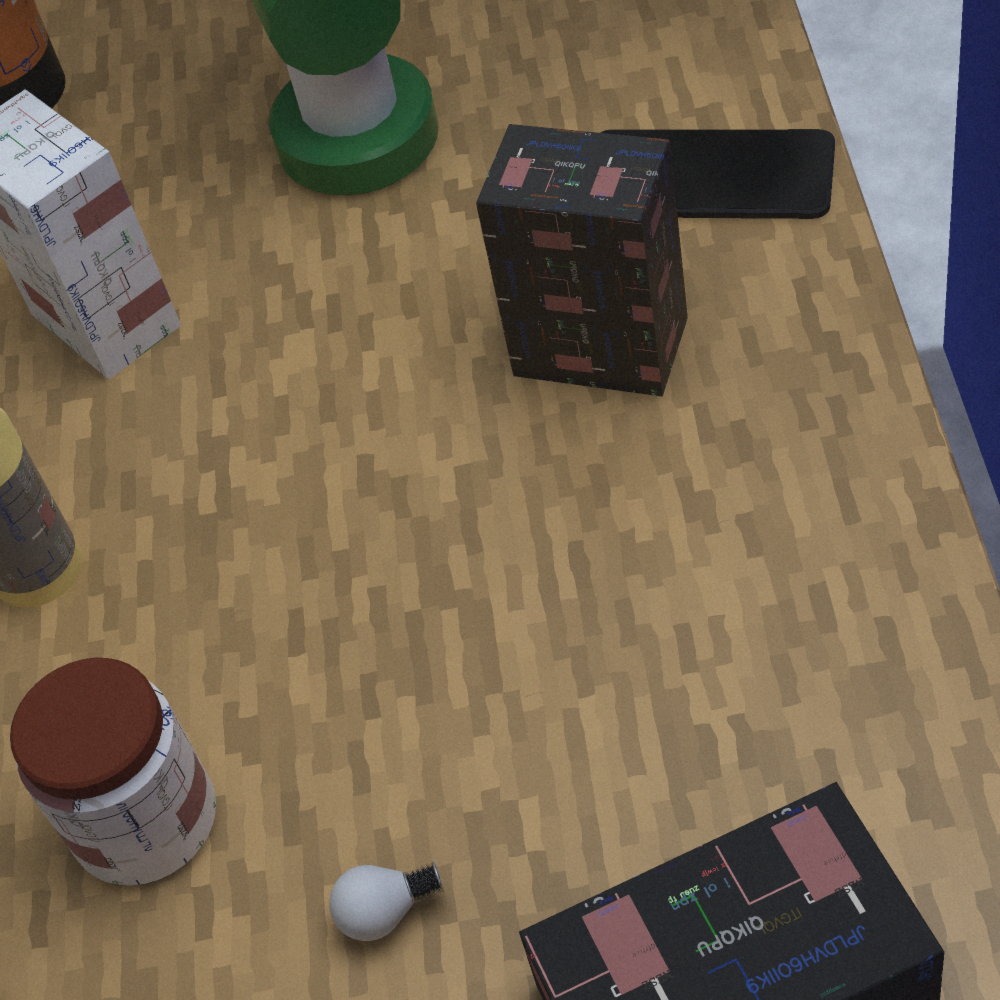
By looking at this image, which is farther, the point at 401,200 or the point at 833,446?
the point at 401,200

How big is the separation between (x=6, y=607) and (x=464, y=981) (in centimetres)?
37.5

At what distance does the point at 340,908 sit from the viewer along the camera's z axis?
37.50 inches

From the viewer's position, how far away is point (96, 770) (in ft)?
3.056

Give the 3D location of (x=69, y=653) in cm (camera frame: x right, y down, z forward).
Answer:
(-25.0, 8.9, 111.1)

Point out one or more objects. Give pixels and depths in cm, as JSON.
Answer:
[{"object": "box", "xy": [76, 239], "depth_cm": 115.3}]

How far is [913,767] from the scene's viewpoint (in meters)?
0.989

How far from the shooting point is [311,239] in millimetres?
1288

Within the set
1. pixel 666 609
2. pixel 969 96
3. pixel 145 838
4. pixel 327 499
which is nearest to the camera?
pixel 145 838

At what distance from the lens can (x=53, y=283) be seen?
1182mm

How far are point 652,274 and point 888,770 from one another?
0.307 m

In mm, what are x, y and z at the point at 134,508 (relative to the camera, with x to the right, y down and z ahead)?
(-223, 5, 1169)

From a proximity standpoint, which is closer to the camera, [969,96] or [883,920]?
[883,920]

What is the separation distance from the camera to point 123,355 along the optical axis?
1.234 m

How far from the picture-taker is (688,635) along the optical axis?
3.466 ft

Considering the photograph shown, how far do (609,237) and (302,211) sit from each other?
1.043 ft

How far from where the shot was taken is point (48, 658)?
1.111 meters

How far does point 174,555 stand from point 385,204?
30.4 centimetres
